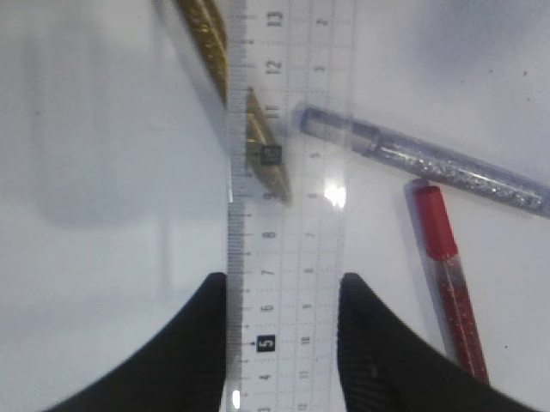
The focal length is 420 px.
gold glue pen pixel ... (259, 142)
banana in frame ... 0
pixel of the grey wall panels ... Not in the image
